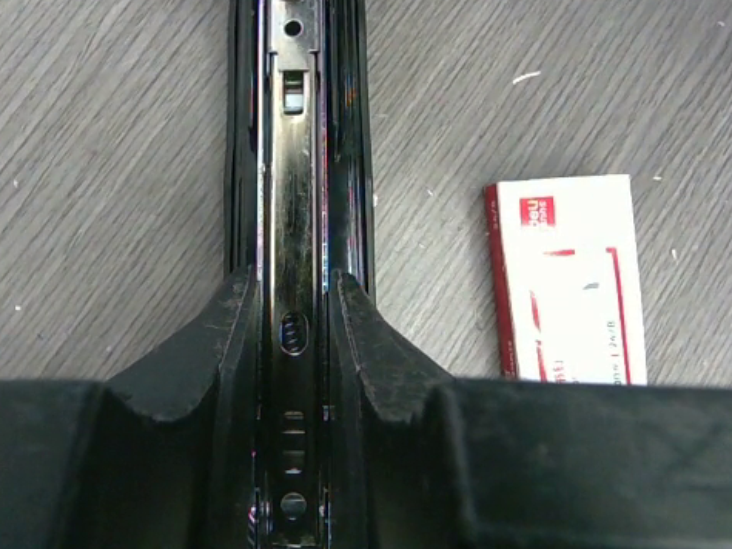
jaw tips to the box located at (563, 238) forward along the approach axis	18 mm.
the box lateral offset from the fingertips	75 mm right.
